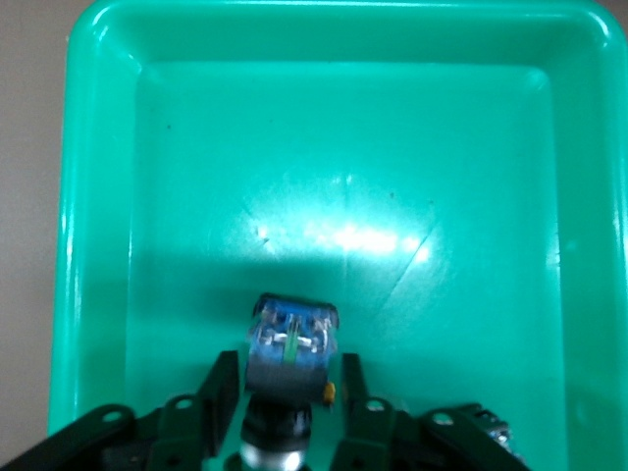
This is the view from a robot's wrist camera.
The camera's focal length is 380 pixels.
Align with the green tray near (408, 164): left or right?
right
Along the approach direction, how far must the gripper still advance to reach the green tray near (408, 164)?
4 cm
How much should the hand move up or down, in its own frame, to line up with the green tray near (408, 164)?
up: 9 cm
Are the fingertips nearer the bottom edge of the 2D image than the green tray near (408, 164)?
yes
